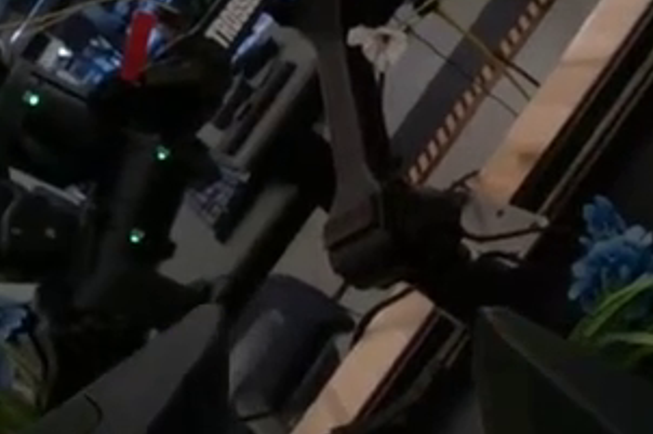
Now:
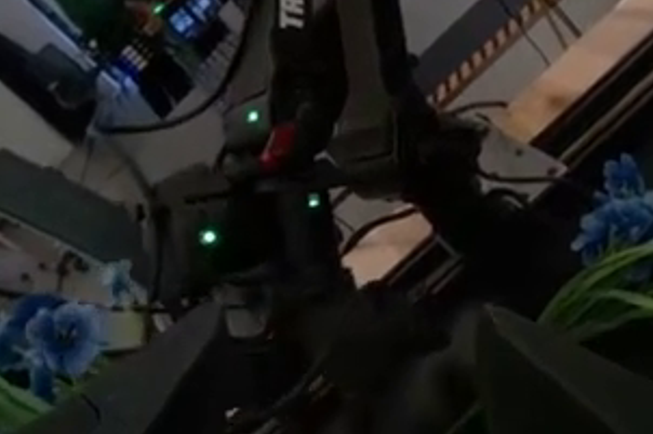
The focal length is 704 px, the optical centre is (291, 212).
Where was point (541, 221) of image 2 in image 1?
[535, 275]
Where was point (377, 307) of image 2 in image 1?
[390, 394]
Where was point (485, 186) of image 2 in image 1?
[474, 252]
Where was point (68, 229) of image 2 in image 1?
hidden
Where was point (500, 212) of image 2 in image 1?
[494, 275]
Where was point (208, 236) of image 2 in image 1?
hidden
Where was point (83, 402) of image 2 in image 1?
on the gripper
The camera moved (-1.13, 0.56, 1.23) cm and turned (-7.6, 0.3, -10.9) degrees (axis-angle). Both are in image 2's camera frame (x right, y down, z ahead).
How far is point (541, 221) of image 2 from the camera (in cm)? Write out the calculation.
In image 1: (535, 275)
Lens distortion: small
Without the rotation = (535, 275) rotated by (7.6, -0.3, 10.9) degrees = (522, 226)
Disparity in x = 522 − 541 = -19 px
Pixels from centre = 522 − 291 = 231 px
Depth = (focal length × move right − pixels from centre × move ahead) / disparity = (704 × (-1.13) − 231 × 1.23) / (-19) = (-795.52 − 284.13) / (-19) = -1079.65 / (-19) = 56.8 cm
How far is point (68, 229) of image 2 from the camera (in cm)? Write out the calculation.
In image 1: hidden, so can't triangulate
Depth ≈ 141.4 cm
